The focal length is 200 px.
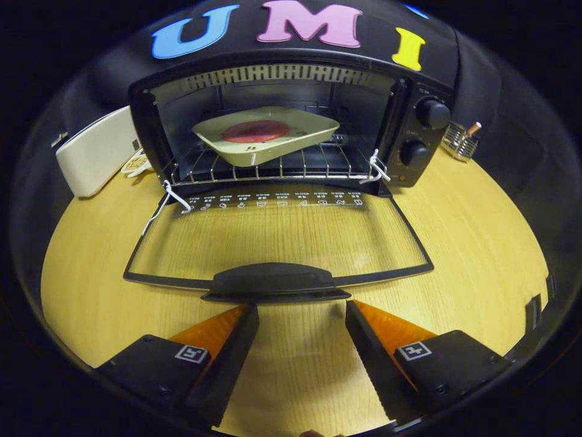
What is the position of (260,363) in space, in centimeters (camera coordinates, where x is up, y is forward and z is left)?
(-13.7, 12.0, 2.7)

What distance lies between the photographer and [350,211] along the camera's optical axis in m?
0.24

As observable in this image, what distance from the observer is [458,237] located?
0.21 m

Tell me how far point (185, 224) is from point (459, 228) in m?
0.38

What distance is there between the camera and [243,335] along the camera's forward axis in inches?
4.00

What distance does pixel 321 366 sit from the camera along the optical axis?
0.386 feet

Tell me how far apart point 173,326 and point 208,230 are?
0.13 meters

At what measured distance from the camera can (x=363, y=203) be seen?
0.816ft

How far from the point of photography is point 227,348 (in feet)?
0.25

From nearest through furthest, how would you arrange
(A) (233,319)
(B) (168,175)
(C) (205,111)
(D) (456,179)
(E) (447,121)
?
(A) (233,319) < (E) (447,121) < (B) (168,175) < (C) (205,111) < (D) (456,179)

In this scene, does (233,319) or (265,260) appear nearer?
(233,319)

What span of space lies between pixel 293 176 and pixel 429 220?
0.651 feet

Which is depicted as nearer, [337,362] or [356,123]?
[337,362]

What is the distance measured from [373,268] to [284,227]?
0.351ft

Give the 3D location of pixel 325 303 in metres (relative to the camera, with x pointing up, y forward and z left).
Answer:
(-0.087, 0.160, -0.031)

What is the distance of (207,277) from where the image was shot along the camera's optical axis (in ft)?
0.57

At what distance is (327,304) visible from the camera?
0.16 metres

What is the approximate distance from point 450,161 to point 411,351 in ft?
1.77

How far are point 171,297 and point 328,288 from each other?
153 mm

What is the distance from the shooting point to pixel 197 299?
0.525 ft

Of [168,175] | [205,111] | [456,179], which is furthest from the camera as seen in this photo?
[456,179]

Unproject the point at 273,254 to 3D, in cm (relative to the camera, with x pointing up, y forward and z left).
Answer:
(-4.1, 19.6, 1.8)
